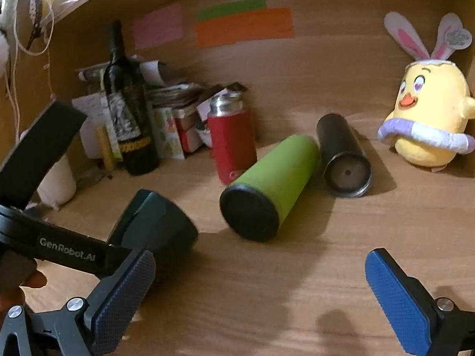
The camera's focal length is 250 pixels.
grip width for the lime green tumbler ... 61 millimetres
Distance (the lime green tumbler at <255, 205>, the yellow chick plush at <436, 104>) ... 290 millimetres
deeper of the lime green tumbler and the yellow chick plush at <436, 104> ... the yellow chick plush
